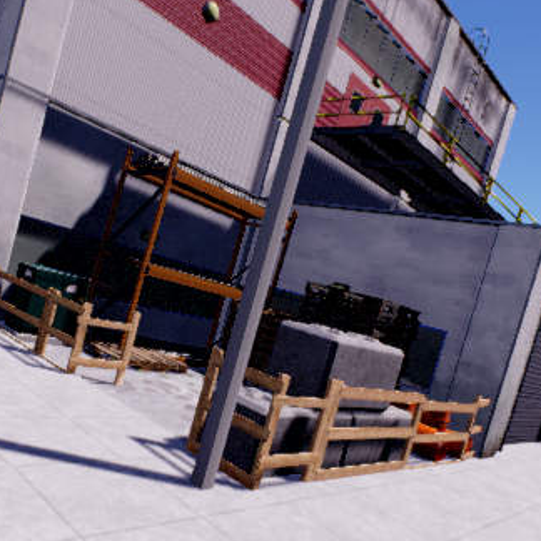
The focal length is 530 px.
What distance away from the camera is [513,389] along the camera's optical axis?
39.2 feet

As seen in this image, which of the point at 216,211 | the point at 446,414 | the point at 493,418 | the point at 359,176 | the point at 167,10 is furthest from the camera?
the point at 359,176

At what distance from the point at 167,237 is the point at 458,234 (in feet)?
23.8

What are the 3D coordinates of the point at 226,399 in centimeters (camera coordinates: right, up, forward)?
(-46, -133, 529)

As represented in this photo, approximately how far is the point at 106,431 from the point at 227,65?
11707mm

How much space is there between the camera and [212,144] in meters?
15.2

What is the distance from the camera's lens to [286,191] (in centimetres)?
543

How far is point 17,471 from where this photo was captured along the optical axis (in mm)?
4411

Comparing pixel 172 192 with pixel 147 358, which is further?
pixel 172 192

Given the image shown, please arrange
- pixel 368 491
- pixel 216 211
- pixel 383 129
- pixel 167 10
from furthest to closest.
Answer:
pixel 383 129
pixel 216 211
pixel 167 10
pixel 368 491

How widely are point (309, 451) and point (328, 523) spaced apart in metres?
1.14

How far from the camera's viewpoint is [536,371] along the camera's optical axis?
15.0 m

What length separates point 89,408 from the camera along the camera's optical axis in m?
6.86

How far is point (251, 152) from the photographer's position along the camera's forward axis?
16.3m

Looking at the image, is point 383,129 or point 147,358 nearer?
point 147,358

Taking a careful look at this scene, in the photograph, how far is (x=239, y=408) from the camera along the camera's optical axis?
6253 millimetres

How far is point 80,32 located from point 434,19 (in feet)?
52.1

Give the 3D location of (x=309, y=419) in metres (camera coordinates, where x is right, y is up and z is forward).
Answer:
(0.47, -1.91, 6.68)

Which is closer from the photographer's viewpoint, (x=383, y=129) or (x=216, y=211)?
(x=216, y=211)

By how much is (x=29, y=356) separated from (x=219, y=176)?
8382 millimetres

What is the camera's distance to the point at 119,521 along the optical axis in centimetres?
409

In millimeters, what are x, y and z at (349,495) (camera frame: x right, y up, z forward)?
(956, -2784, 6486)

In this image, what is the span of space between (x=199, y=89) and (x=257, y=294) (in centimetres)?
1055
